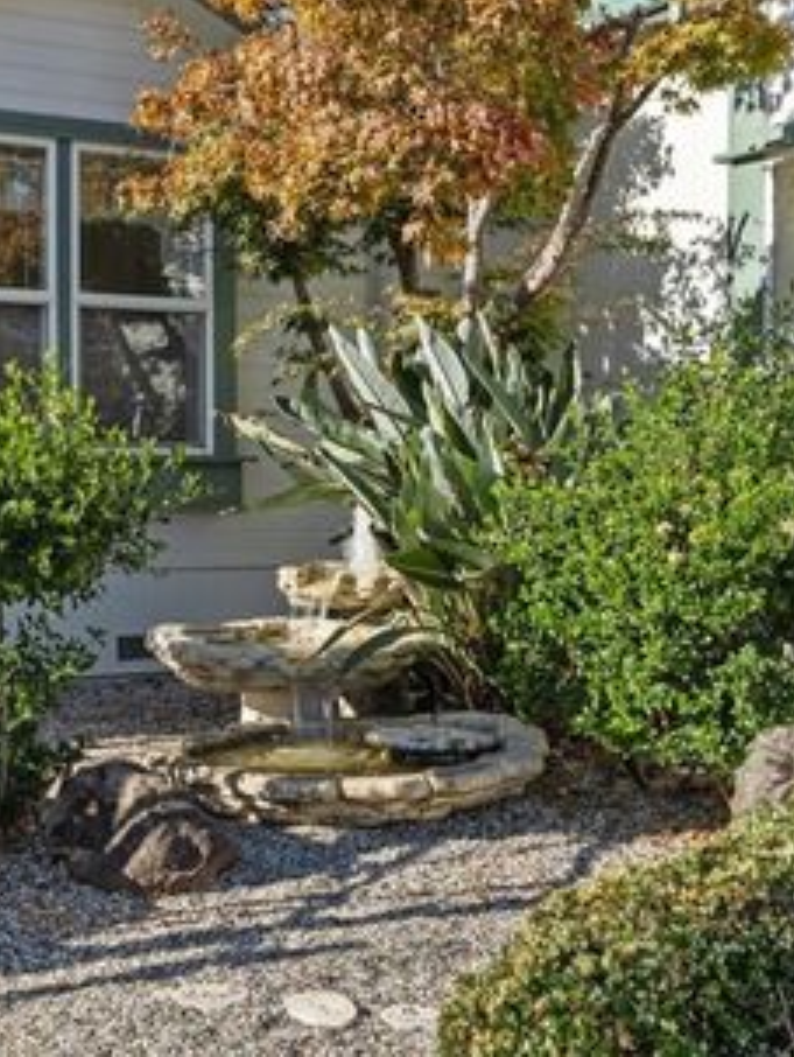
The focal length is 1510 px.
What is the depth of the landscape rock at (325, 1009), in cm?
372.9
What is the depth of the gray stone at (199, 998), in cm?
382.8
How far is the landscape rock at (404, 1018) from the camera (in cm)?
367.2
